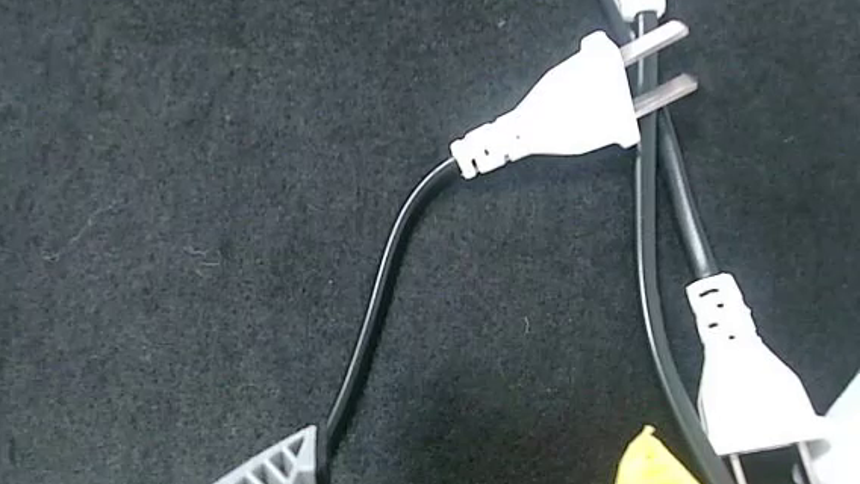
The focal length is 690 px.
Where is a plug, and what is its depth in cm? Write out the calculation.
Position in the image: (754, 401)
Endpoints: (700, 410), (780, 360)
Apparent size = √((780 − 700)² + (410 − 360)²) = 94 px
Real size ≈ 1.9 cm
Depth = focal length × real size ÷ apparent size = 690 × 1.9 ÷ 94 = 13.9 cm
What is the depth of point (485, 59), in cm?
16.7
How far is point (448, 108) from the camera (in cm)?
16.6
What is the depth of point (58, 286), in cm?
16.9
